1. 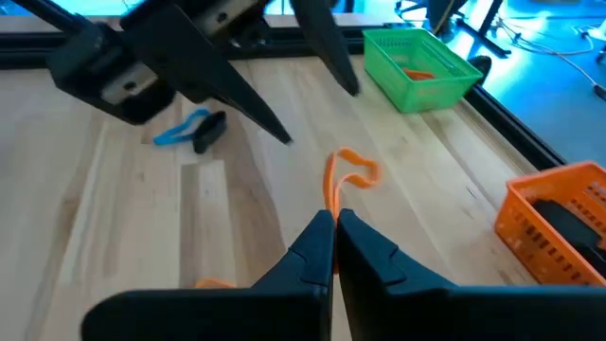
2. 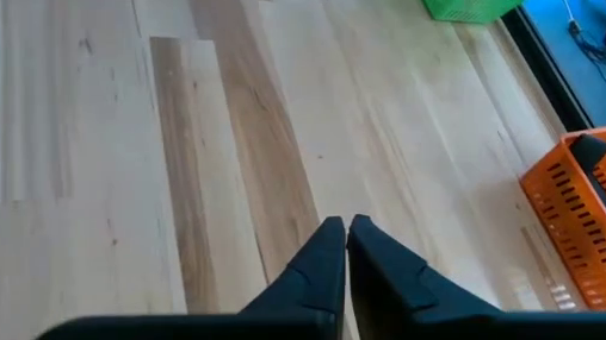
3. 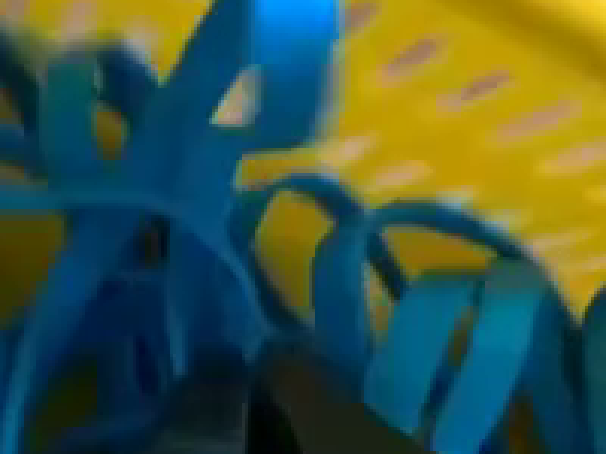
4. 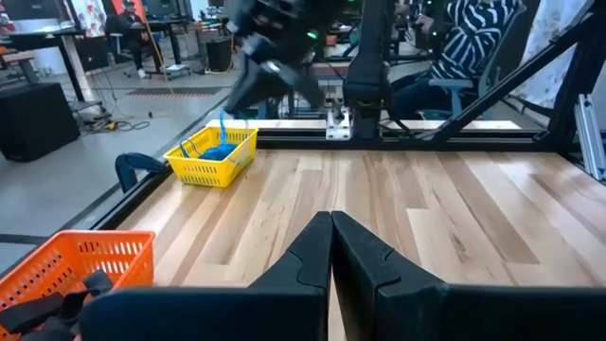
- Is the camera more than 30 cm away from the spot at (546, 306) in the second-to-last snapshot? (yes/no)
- No.
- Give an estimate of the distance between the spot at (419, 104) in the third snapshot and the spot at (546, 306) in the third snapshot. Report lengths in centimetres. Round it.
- Estimated: 4 cm.
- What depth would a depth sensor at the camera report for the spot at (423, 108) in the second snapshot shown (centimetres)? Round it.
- 34 cm, roughly.
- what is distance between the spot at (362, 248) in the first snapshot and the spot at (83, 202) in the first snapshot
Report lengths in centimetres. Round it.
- 30 cm
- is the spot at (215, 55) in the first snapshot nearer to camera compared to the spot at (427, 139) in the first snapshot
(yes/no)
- Yes.
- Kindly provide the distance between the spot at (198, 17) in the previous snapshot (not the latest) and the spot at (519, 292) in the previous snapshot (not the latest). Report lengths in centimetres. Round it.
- Somewhere around 5 cm.
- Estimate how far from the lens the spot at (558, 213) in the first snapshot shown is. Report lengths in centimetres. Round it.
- I'd say 27 cm.
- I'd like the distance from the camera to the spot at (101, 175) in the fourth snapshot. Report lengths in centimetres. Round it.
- 246 cm.
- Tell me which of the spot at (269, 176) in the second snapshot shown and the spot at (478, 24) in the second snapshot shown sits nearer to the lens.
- The spot at (269, 176) in the second snapshot shown.
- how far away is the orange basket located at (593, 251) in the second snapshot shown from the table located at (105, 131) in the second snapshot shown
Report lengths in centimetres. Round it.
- Close to 35 cm.
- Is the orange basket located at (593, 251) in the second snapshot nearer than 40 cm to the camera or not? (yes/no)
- Yes.
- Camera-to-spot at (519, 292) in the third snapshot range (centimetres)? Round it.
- About 12 cm from the camera.
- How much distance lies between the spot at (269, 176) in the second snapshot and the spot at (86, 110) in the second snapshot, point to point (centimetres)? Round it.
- I'd say 11 cm.
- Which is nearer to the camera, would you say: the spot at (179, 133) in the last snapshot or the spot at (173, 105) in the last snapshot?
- The spot at (179, 133) in the last snapshot is nearer the lens.
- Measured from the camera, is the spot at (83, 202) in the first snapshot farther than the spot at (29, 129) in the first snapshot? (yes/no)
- No.
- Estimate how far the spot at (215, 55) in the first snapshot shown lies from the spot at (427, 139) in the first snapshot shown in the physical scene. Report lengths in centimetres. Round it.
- Approximately 32 cm.
